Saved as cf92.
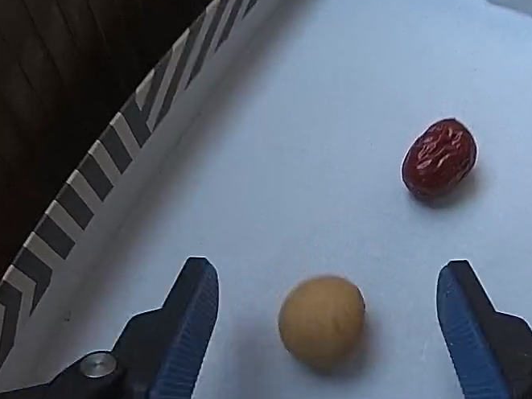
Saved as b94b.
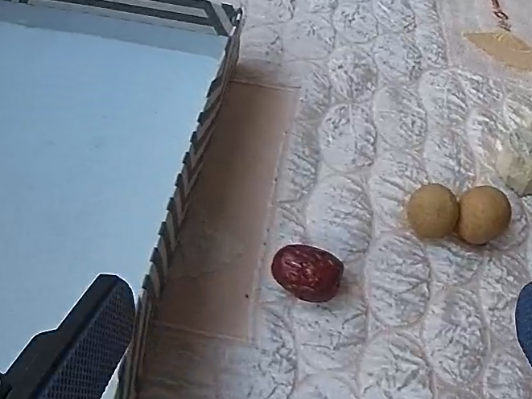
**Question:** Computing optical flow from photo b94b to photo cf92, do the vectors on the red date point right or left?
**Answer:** right

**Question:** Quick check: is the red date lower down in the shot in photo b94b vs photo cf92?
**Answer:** yes

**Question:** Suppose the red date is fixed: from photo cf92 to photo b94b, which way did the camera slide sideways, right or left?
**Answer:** right

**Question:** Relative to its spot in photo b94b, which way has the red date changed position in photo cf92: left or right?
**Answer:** right

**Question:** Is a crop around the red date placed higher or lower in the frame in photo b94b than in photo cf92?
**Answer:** lower

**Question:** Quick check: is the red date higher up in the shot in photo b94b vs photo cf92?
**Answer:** no

